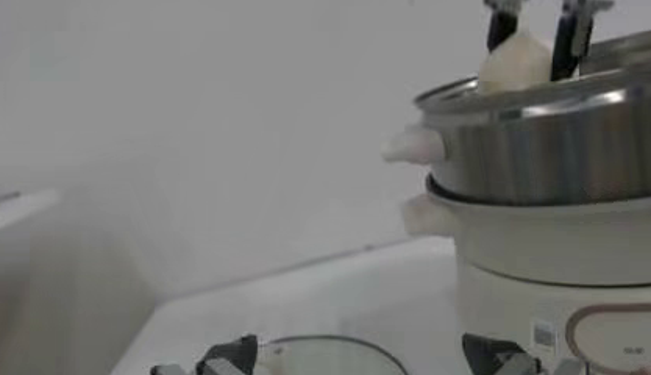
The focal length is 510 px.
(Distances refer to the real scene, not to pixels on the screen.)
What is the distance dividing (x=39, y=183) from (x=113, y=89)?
6.94 inches

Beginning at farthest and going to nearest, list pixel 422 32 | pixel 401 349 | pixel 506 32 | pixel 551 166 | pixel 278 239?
pixel 278 239, pixel 422 32, pixel 401 349, pixel 506 32, pixel 551 166

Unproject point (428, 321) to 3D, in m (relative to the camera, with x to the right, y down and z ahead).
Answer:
(0.105, 0.136, 0.513)

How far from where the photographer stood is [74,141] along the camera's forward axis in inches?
28.72

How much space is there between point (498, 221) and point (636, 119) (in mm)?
104

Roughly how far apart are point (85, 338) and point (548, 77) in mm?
750

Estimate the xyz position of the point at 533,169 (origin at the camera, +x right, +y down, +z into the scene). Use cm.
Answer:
(12.8, -1.1, 31.5)

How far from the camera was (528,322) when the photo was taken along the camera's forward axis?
0.350 metres

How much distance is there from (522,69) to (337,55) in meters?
0.365

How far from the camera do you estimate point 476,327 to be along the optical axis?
411mm

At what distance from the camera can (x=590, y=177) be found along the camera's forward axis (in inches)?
11.55

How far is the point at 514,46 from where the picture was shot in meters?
0.384

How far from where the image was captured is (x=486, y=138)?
1.103 feet

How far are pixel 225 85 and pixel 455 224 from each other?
1.429ft

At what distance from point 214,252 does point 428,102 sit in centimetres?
47.3

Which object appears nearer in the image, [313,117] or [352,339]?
[352,339]

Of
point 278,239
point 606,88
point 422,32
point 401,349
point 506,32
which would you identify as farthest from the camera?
point 278,239

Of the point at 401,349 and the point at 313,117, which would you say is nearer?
the point at 401,349

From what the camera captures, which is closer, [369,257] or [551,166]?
[551,166]

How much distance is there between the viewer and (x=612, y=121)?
0.280 meters

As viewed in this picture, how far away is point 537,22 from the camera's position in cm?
69.5

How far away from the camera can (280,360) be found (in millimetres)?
499

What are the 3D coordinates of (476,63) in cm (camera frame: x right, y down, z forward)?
(20.7, -16.8, 70.8)
